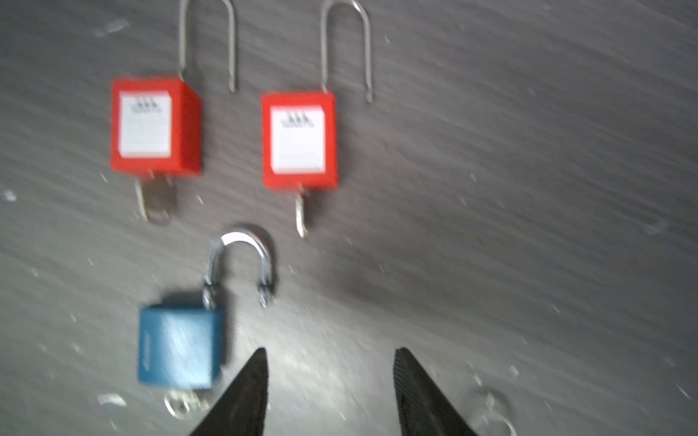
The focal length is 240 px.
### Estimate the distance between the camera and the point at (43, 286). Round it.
6 inches.

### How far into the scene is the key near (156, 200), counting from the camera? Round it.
6 inches.

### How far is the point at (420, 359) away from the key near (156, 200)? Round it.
7 inches.

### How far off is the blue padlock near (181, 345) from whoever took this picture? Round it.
5 inches.

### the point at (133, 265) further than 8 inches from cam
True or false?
False.

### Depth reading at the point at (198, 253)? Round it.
6 inches.

